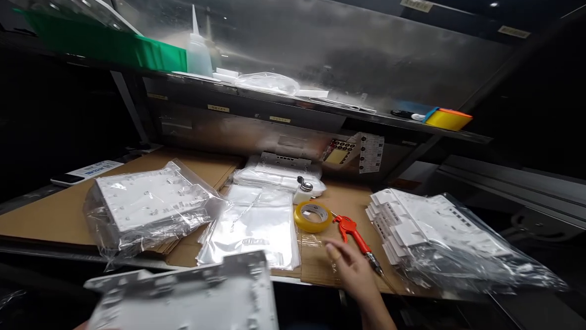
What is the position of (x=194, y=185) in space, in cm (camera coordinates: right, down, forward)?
(-24.9, 7.0, 38.6)

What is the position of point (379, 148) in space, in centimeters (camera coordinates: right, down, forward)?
(34.5, -8.4, 62.5)

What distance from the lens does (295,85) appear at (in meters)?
0.448

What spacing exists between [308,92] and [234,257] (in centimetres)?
52.5

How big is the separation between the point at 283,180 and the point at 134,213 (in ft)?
1.294

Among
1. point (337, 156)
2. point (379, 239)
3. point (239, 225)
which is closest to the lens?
point (239, 225)

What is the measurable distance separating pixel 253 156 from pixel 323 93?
41.3 cm

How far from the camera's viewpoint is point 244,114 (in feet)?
1.891

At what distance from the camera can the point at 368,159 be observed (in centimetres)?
63.8

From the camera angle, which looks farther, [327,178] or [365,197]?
[327,178]

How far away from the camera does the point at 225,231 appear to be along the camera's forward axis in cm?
38.1

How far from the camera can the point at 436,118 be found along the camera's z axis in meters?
0.462

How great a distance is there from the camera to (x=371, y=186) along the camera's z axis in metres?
0.773

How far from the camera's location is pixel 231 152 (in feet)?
2.228

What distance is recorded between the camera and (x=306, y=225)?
0.443m

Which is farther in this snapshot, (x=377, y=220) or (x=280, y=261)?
(x=377, y=220)

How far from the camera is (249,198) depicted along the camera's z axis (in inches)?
19.38

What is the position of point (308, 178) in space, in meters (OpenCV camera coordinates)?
(0.058, 0.072, 0.599)

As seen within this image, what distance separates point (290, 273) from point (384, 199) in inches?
14.99

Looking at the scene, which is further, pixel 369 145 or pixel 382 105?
pixel 369 145

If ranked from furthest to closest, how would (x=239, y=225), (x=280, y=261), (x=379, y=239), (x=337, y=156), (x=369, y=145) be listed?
(x=337, y=156), (x=369, y=145), (x=379, y=239), (x=239, y=225), (x=280, y=261)

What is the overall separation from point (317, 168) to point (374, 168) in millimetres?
239

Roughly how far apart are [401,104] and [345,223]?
55.8 centimetres
